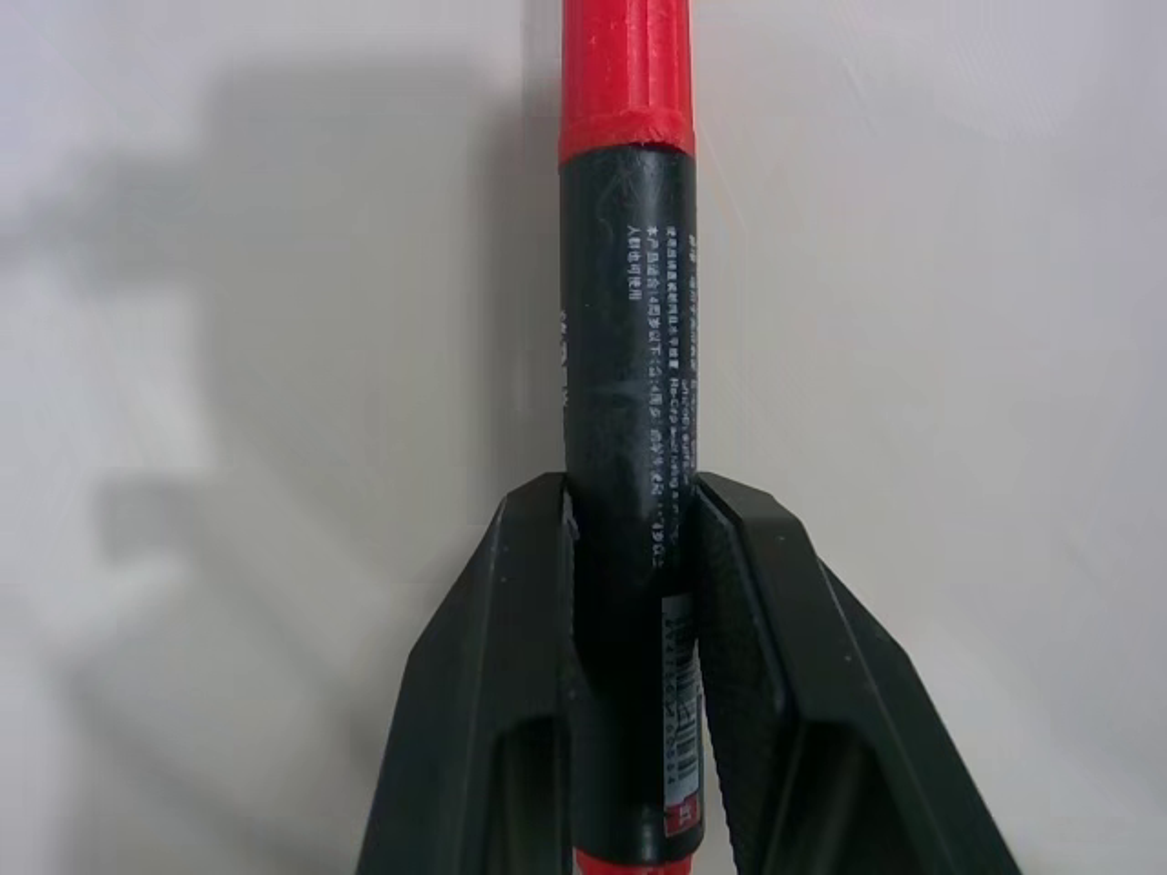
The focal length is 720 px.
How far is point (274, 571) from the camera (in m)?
0.108
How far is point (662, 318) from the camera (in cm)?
8.3
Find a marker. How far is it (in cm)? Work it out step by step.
Location: (626, 135)
Edges: (567, 438), (696, 436)
Span in pixels = sqrt((696 - 567)**2 + (438 - 436)**2) = 129 px
Real span ~ 1.6 cm
Distance from the camera = focal length * real span / span in pixels = 720 * 1.6 / 129 = 8.9 cm
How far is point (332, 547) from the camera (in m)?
0.107
